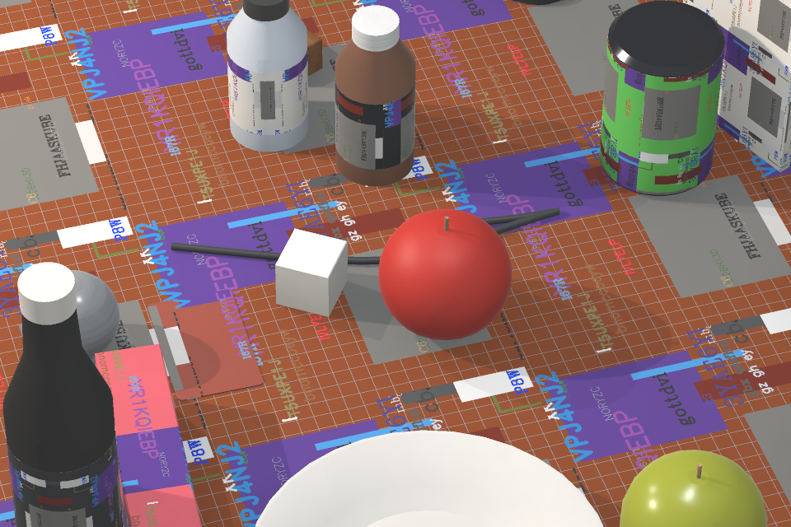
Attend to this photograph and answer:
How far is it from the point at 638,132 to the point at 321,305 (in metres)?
0.234

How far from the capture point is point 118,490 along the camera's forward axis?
1768 millimetres

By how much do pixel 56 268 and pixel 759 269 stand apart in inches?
20.85

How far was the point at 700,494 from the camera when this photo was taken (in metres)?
1.764

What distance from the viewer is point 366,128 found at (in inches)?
79.58

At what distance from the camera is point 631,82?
198.9 cm

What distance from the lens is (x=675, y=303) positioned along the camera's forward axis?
1.981 metres

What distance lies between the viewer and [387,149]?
2.035 m

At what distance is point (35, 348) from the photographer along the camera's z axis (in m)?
1.676

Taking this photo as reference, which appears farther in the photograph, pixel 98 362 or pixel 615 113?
pixel 615 113

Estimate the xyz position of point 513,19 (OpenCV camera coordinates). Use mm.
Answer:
(82, -169, 2179)

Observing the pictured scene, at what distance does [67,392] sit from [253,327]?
0.285m

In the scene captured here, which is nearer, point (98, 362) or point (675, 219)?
point (98, 362)

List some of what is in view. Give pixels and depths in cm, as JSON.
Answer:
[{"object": "bottle", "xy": [59, 414], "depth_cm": 169.6}]

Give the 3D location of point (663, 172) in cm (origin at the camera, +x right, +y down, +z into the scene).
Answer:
(17.2, -5.9, 203.1)

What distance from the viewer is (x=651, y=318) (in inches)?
77.60

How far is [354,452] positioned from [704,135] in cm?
33.9
